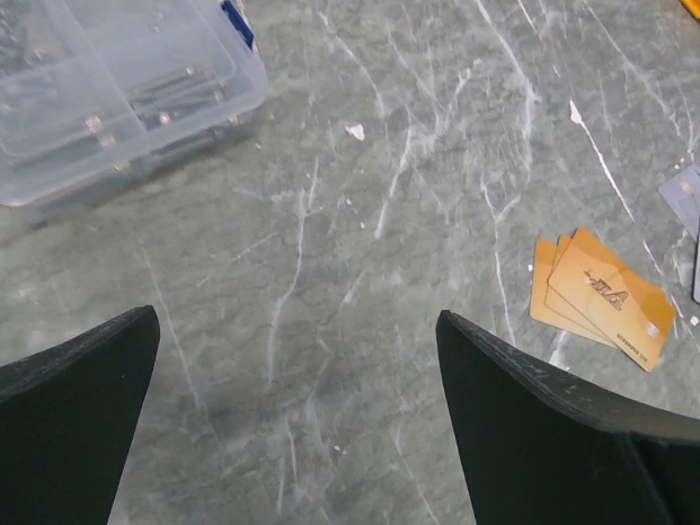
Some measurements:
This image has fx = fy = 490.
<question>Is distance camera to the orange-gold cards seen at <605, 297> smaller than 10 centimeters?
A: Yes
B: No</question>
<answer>B</answer>
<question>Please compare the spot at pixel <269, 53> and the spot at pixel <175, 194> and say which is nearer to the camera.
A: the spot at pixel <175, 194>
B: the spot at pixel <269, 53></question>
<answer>A</answer>
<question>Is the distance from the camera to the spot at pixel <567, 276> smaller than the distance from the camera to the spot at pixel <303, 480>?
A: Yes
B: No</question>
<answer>B</answer>
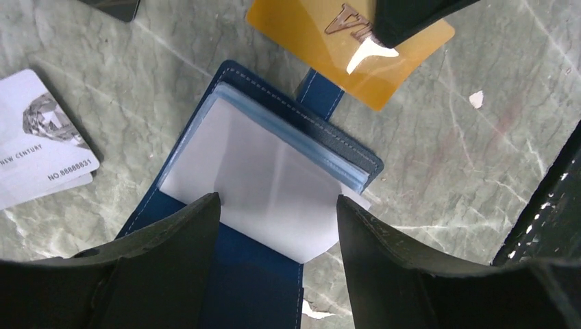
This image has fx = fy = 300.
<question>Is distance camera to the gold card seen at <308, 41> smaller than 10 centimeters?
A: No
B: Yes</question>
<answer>A</answer>
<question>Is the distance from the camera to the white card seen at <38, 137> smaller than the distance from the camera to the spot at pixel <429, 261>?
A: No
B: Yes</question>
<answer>A</answer>
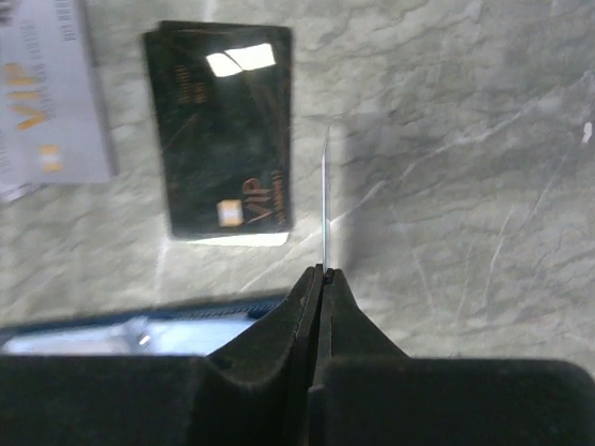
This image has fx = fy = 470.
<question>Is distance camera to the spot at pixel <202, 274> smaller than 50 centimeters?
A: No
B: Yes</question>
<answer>B</answer>
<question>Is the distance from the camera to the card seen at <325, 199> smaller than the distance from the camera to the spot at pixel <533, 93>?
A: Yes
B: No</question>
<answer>B</answer>
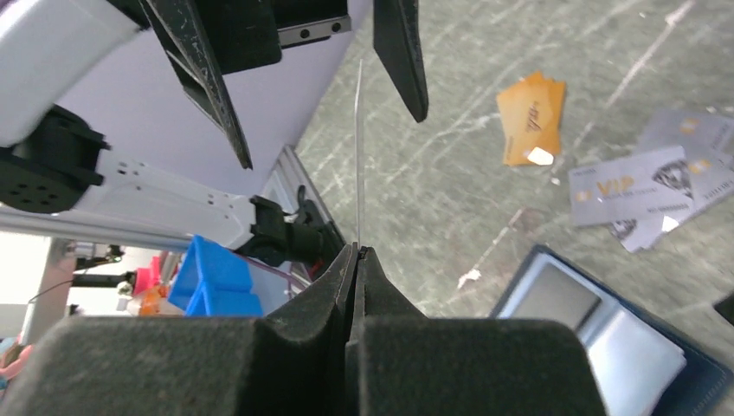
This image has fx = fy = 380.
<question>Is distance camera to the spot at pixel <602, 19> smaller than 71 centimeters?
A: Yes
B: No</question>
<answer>A</answer>
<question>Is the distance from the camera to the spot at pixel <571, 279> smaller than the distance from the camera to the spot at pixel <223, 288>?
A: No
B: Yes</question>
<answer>B</answer>
